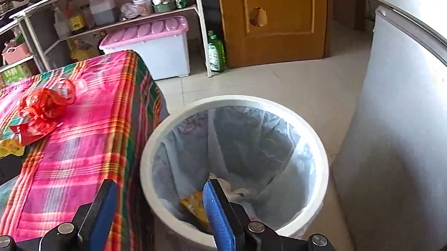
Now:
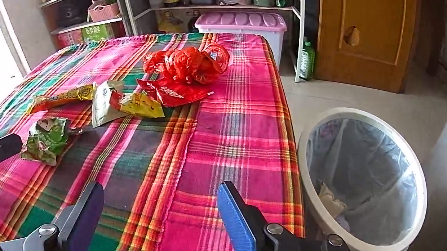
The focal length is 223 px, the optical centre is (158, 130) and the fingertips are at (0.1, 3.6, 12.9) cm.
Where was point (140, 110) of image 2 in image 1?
[6, 153]
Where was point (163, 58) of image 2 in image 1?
[26, 102]
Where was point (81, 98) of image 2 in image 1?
out of view
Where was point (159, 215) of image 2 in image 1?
[11, 232]
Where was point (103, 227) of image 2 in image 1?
out of view
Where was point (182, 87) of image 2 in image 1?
[42, 124]
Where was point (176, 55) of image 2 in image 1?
[30, 99]
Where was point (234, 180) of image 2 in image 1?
[58, 198]
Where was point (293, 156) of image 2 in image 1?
[113, 166]
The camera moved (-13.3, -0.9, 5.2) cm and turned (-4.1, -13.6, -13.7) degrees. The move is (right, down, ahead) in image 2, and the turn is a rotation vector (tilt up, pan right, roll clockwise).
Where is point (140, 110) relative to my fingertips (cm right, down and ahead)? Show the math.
In image 1: (6, 153)
Lens distortion: too large to triangulate
Estimated depth ≈ 26.5 cm
Right of the camera = (x − centre x) × depth / focal length = (140 − 158) × 26.5 / 223 = -2.1 cm
Down from the camera = (y − centre y) × depth / focal length = (110 − 130) × 26.5 / 223 = -2.4 cm
Offset = (right, down, depth) − fingertips = (-2.1, -2.4, 26.5) − (0.1, 3.6, 12.9) = (-2.2, -6.0, 13.6) cm
Between the fingers? no
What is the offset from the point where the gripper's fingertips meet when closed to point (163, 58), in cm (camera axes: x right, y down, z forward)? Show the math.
In image 1: (26, 102)
Lens distortion: too large to triangulate
Estimated depth ≈ 32.8 cm
Right of the camera ≈ 0.7 cm
Down from the camera ≈ -11.1 cm
Offset = (right, down, depth) − fingertips = (0.7, -11.1, 32.8) − (0.1, 3.6, 12.9) = (0.6, -14.7, 19.9) cm
Between the fingers? no
